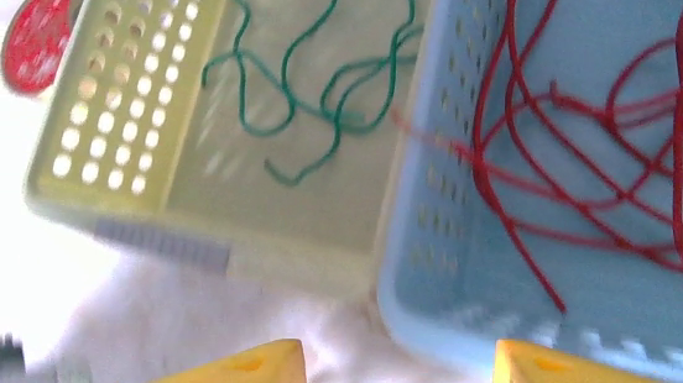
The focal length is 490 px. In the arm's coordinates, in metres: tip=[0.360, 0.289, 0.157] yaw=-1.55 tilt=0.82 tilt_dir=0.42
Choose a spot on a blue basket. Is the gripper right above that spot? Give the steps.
Blue basket: at (458, 289)
Spot straight below the gripper: (474, 349)
Offset right in the picture ≈ -0.024 m
Offset up in the picture ≈ 0.022 m
Picture right, in the arm's axes = (cos(yaw), sin(yaw)) = (cos(-1.55), sin(-1.55)) = (0.021, -1.000)
Picture up, in the arm's axes = (-sin(yaw), cos(yaw)) = (1.000, 0.021)
Move = offset right × picture right + offset up × picture up = -0.024 × (0.021, -1.000) + 0.022 × (1.000, 0.021) = (0.021, 0.024) m
New position = tip + move = (0.360, 0.289) + (0.021, 0.024) = (0.381, 0.313) m
Distance to move = √(0.021² + 0.024²) = 0.032 m
Lined up (within 0.02 m)? 0.032 ≥ 0.02, so no
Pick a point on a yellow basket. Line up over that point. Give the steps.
Yellow basket: at (146, 163)
Spot straight below the gripper: (474, 349)
Offset right in the picture ≈ -0.219 m
Offset up in the picture ≈ 0.105 m
Picture right, in the arm's axes = (cos(yaw), sin(yaw)) = (cos(-1.55), sin(-1.55)) = (0.021, -1.000)
Picture up, in the arm's axes = (-sin(yaw), cos(yaw)) = (1.000, 0.021)
Move = offset right × picture right + offset up × picture up = -0.219 × (0.021, -1.000) + 0.105 × (1.000, 0.021) = (0.100, 0.221) m
New position = tip + move = (0.360, 0.289) + (0.100, 0.221) = (0.460, 0.510) m
Distance to move = √(0.100² + 0.221²) = 0.243 m
Already lined up (within 0.02 m)? 0.243 ≥ 0.02, so no
